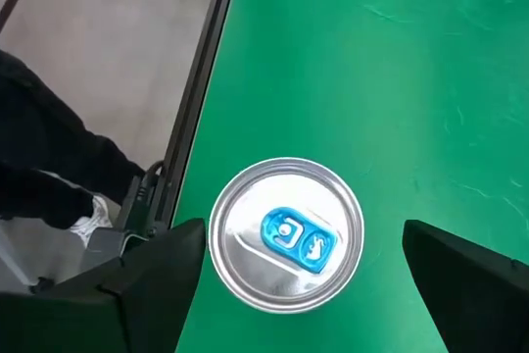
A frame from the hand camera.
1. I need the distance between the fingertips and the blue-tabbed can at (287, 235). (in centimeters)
1.1 centimeters.
